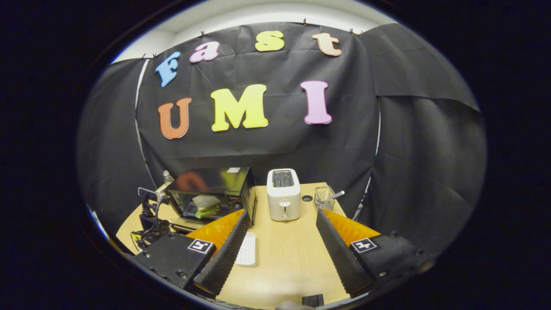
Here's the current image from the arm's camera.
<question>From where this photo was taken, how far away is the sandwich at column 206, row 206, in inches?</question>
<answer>18.2in from the camera.</answer>
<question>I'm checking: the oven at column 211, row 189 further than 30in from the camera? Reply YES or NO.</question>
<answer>NO</answer>
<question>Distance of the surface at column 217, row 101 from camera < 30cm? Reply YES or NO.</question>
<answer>NO</answer>
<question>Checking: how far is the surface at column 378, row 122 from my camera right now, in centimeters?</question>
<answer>Depth: 70.7cm.</answer>
